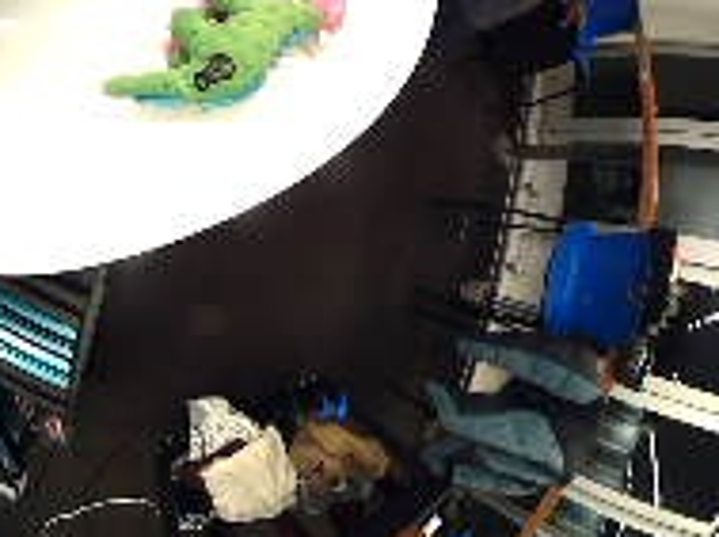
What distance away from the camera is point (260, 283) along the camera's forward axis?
110.4cm

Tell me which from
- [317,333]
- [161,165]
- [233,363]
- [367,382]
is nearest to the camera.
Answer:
[161,165]

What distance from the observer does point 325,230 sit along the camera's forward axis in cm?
123.7

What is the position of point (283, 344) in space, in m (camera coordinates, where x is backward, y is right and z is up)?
(-1.209, -0.337, -0.332)

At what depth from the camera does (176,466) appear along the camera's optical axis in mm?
766

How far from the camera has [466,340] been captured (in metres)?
1.154

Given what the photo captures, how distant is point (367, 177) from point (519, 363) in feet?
3.472

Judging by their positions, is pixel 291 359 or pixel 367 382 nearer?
pixel 291 359

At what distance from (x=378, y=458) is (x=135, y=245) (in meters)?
0.958

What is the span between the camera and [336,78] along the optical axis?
35.0cm

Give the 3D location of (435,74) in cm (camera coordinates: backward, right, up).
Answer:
(-144.0, 43.1, 116.3)

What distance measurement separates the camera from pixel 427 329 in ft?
5.903

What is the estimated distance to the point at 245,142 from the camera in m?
0.308

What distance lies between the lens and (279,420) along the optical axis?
1.001 m

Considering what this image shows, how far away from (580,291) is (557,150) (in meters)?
1.382

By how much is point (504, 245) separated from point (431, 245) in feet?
2.541

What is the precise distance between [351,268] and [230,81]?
114.2 centimetres

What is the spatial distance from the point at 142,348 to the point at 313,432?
675mm

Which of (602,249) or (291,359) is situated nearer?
(602,249)

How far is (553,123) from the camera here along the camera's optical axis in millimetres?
2028

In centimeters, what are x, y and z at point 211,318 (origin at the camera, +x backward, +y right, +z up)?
(-100.2, -56.2, -18.5)

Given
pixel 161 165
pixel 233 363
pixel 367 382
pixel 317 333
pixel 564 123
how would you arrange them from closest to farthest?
pixel 161 165 < pixel 233 363 < pixel 317 333 < pixel 367 382 < pixel 564 123

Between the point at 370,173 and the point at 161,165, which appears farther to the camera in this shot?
the point at 370,173
